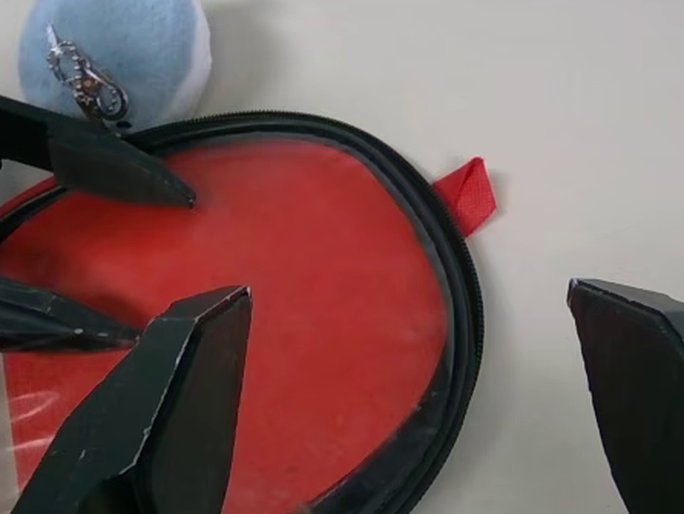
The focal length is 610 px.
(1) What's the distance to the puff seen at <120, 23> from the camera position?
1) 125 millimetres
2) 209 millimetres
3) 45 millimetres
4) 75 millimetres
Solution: 2
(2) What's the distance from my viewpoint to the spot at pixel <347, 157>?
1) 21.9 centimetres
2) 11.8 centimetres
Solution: 1
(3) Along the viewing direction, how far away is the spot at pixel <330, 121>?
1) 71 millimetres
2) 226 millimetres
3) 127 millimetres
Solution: 2
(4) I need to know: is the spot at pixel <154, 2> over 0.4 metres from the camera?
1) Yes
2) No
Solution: 2
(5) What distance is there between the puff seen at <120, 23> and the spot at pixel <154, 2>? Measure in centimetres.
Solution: 1.4 centimetres.
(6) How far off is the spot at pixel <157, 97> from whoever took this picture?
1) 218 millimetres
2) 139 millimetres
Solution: 1
